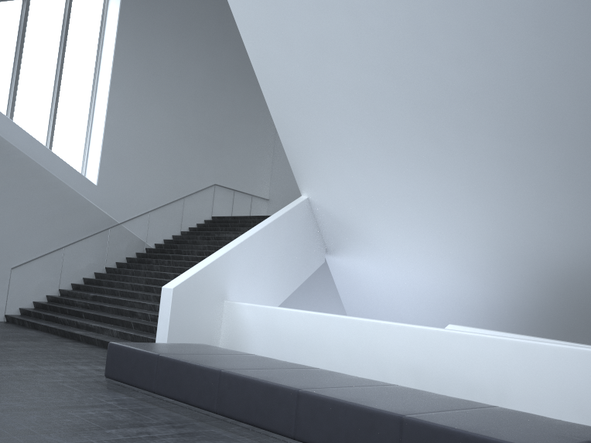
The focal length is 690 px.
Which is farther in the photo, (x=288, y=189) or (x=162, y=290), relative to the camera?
(x=288, y=189)

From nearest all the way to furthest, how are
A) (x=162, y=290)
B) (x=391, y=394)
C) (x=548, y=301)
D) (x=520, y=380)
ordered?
(x=391, y=394) < (x=520, y=380) < (x=162, y=290) < (x=548, y=301)

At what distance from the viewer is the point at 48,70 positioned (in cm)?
1792

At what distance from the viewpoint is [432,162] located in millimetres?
12259

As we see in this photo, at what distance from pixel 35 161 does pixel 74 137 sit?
1.99 meters

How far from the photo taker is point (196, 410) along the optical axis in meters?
7.19

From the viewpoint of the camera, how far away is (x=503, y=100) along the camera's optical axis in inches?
391

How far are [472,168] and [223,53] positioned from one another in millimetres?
13840

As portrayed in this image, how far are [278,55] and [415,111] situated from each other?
10.5ft

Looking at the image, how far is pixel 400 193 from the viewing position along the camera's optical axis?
45.2ft

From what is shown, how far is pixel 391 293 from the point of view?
690 inches

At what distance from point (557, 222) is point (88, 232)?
12.3 meters

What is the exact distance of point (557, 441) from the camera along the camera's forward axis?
16.0 ft

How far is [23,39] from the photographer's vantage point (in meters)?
17.1

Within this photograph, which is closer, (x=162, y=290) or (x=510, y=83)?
(x=510, y=83)

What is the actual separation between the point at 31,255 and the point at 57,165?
239 centimetres

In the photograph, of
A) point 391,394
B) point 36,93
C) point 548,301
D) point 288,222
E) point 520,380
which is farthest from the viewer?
point 36,93

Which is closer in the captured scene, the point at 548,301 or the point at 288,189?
the point at 548,301

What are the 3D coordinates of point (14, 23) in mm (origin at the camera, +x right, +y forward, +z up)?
(-7023, 16982, 4947)

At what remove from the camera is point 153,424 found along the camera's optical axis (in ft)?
22.2

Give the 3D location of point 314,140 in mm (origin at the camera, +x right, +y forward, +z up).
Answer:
(407, 14680, 1743)

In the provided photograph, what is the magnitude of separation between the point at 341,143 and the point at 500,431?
31.1ft

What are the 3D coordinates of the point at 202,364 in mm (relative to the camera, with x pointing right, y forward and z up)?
(-985, 7276, -1511)
